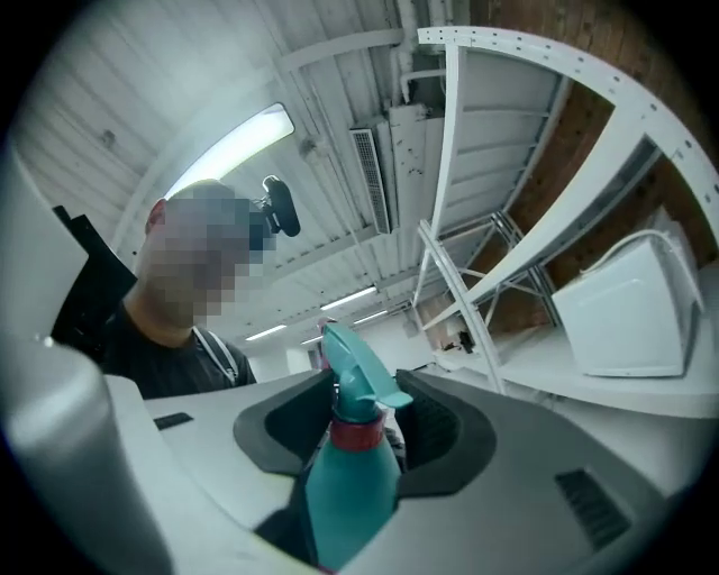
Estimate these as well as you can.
How far away does the surface at [402, 247] sit from the point where this was shot? Report lengths in m. Just the number.
3.2
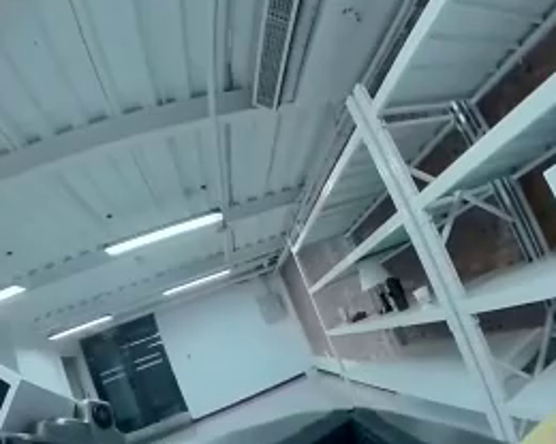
How far away does the surface at [323, 225] sit from the point where this was shot? Report lengths in m. Just the number.
2.8
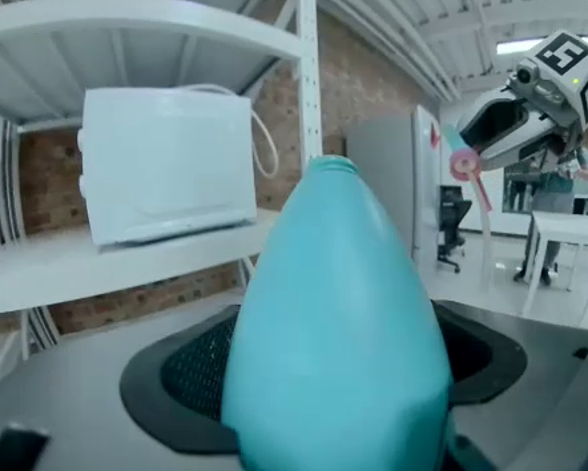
How far away does the surface at [418, 182] sit from the point where this was shot? Report lengths in m. Just the number.
1.0
